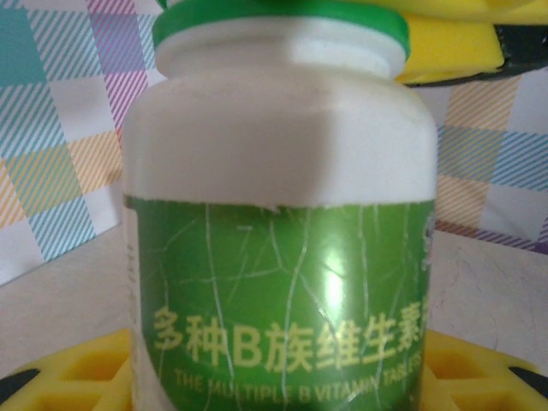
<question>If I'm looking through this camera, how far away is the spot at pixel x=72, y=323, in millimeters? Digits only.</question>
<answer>401</answer>
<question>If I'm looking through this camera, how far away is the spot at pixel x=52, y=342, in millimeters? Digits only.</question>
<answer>375</answer>
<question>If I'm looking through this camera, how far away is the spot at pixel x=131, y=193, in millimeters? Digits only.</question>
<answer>56</answer>
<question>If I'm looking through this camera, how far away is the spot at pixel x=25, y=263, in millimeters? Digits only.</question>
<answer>488</answer>
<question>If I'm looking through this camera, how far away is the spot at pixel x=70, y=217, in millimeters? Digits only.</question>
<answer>536</answer>
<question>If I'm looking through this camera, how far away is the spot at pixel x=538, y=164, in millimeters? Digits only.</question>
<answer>512</answer>
